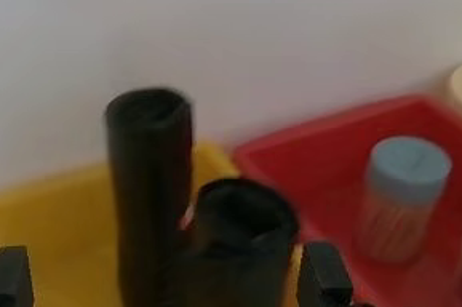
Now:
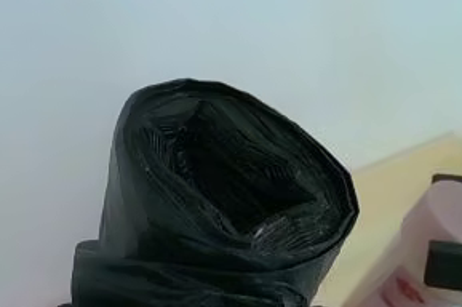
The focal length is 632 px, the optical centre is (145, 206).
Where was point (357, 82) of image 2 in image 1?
out of view
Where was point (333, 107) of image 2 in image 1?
out of view
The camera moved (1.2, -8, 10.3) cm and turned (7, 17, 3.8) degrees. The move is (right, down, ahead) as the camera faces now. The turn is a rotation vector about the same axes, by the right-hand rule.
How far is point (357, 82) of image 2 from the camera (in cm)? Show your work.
Same point in image 1: out of view, so can't triangulate
Depth by eye ≈ 49.1 cm
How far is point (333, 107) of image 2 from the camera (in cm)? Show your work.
Same point in image 1: out of view, so can't triangulate
Depth by eye ≈ 48.8 cm
